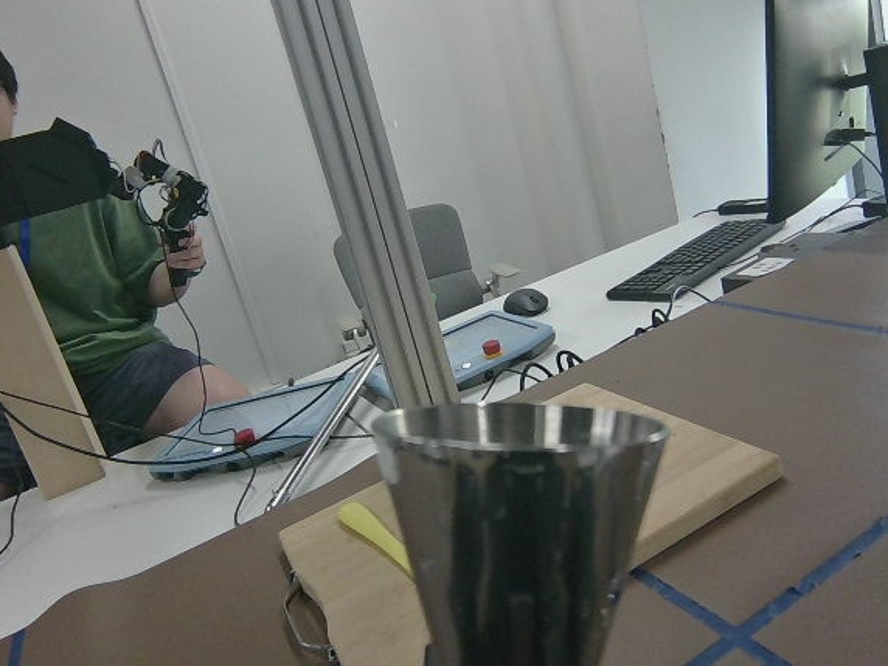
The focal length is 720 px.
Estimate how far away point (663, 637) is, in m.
0.41
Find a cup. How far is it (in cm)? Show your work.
Pixel: (517, 527)
Edges: (402, 534), (637, 534)
Apparent size = 637 - 402 = 235 px
Actual size: about 5.5 cm
Depth = focal length * actual size / apparent size = 720 * 5.5 / 235 = 16.9 cm
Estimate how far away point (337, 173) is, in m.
0.65
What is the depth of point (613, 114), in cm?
258.1
